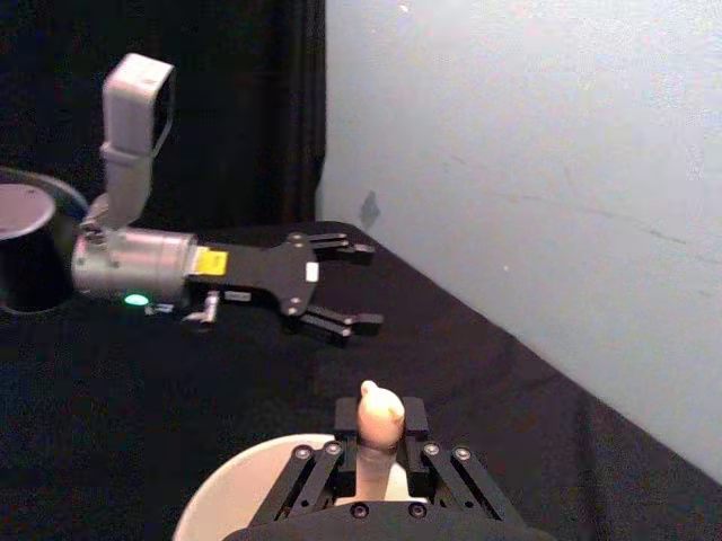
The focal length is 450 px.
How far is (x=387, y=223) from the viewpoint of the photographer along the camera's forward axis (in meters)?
0.774

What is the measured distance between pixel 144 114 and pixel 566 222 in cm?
40.5

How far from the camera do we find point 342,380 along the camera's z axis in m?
0.445

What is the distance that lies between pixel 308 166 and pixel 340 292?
0.429m

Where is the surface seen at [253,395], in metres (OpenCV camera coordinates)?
(-0.097, 0.115, 0.410)

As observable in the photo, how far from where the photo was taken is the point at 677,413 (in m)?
0.392

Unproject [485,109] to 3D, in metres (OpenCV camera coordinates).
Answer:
(0.155, -0.197, 0.540)

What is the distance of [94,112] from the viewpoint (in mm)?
771

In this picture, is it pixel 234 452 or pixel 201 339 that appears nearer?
pixel 234 452

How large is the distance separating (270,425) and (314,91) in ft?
2.339

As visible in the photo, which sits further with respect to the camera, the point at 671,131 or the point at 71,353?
the point at 71,353

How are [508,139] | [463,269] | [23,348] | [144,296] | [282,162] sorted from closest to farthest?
[144,296] < [23,348] < [508,139] < [463,269] < [282,162]

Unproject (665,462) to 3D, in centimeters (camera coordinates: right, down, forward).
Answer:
(26.0, 16.3, 37.3)

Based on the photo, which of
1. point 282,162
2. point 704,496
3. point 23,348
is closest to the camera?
point 704,496

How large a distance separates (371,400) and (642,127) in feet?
1.237

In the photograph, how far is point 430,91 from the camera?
0.623 meters

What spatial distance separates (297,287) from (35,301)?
0.623 ft

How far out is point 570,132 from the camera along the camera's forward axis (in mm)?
444

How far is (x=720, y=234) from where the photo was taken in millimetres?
345

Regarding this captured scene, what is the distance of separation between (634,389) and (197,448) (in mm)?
399

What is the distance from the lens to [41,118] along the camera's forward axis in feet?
2.425

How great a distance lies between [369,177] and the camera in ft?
2.643

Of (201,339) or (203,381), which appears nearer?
(203,381)
